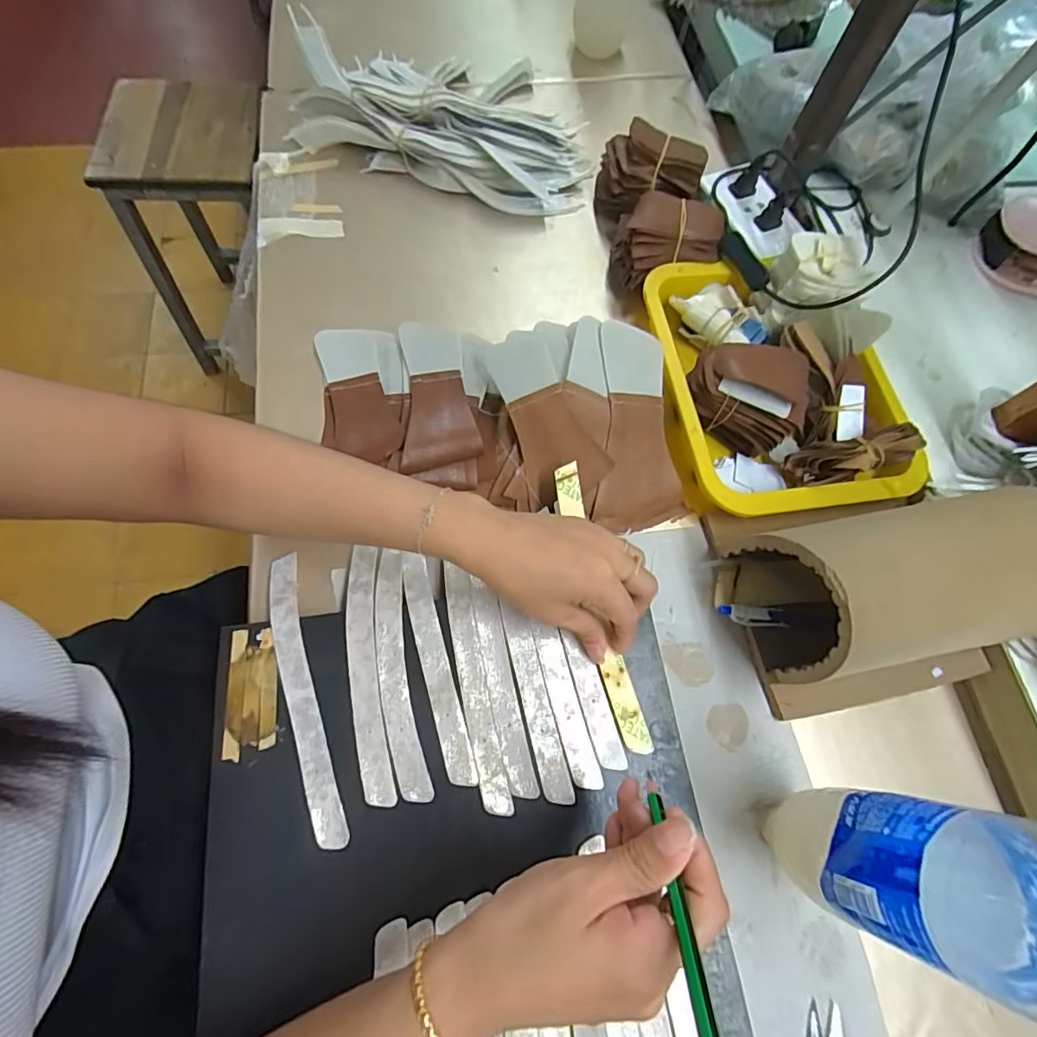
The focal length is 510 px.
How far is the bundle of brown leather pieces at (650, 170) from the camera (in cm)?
53.5
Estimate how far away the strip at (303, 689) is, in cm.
34.1
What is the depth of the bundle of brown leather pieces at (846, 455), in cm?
41.7
